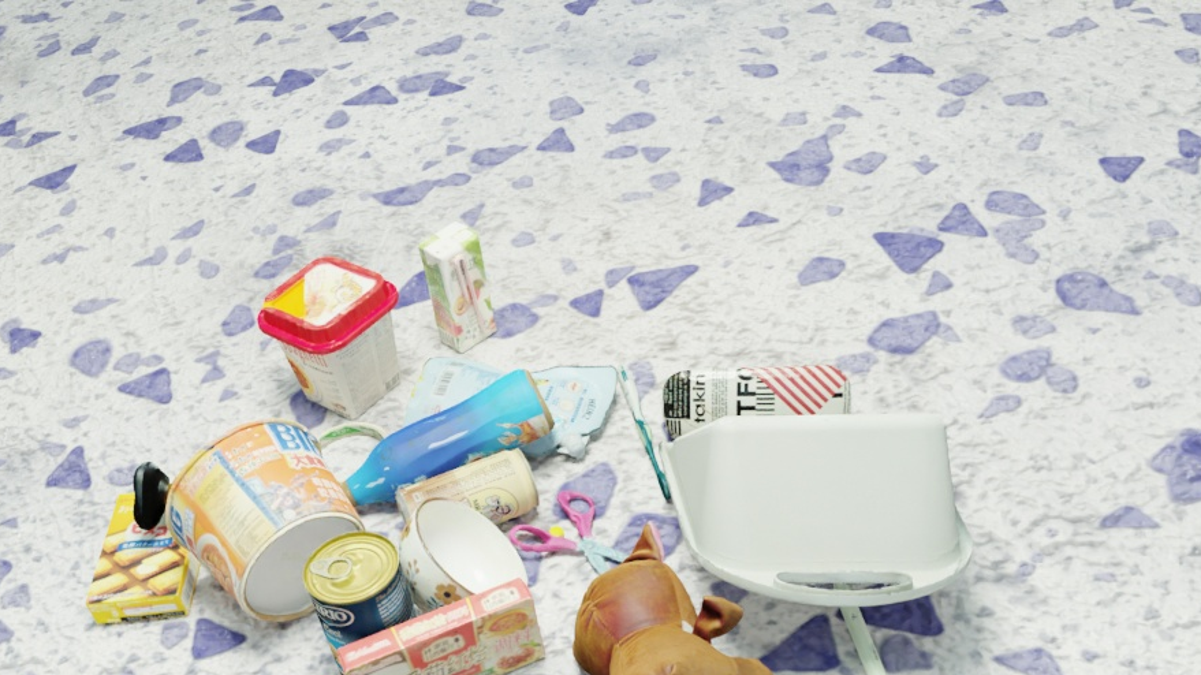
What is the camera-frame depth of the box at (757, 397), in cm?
112.0
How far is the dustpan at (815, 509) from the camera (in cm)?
96.5
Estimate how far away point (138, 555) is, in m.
1.125
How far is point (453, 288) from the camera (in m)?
1.244
